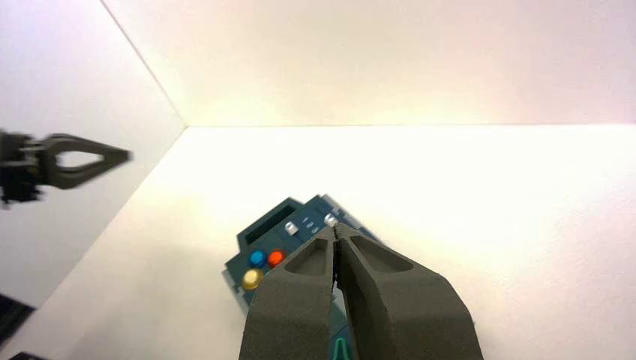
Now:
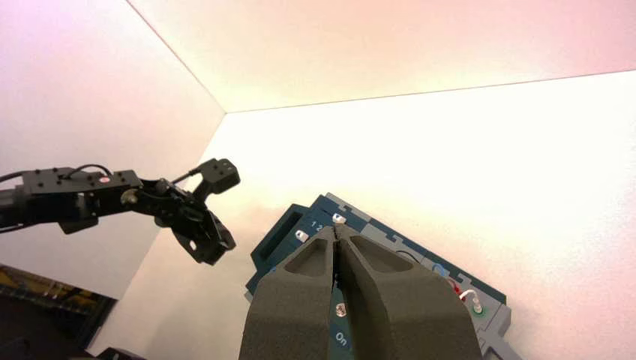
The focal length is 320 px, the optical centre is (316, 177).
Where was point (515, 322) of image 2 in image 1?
hidden
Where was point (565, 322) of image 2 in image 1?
[483, 324]
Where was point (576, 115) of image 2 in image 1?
[497, 155]
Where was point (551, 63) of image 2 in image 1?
[480, 111]
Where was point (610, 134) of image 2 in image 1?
[521, 172]
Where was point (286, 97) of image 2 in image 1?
[249, 116]
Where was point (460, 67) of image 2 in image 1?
[408, 107]
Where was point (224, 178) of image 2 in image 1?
moved
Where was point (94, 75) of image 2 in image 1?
[55, 67]
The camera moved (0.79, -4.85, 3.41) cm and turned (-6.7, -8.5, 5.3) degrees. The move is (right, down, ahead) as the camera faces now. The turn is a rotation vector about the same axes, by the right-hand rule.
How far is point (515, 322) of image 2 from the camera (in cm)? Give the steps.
In image 1: hidden, so can't triangulate
Depth ≈ 40.7 cm
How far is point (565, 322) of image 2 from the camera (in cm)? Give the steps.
In image 1: (483, 324)
Lens distortion: small
Without the rotation = (483, 324) rotated by (6.7, 8.5, -5.3) degrees = (552, 274)
Shift in y = 274 - 322 = -48 px
Pixels from centre = 274 - 177 = 97 px
Depth = (focal length * move down - pixels from centre * move ahead) / shift = (320 * (-4.85) - 97 * 3.41) / (-48) = (-1552 - 330.77) / (-48) = -1882.77 / (-48) = 39.2 cm
